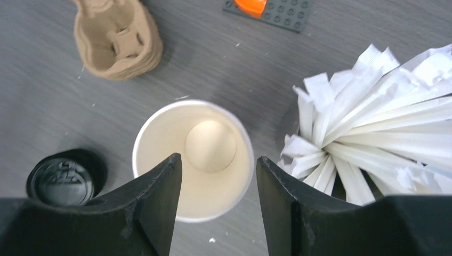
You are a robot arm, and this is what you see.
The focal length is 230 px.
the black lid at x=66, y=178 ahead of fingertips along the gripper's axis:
8.6 centimeters.
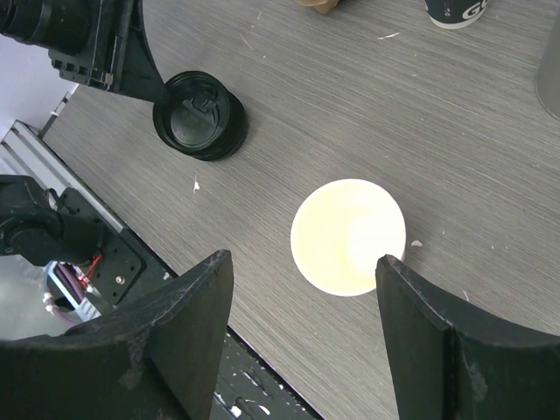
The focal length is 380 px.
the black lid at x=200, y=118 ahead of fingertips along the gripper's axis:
27.8 centimeters.
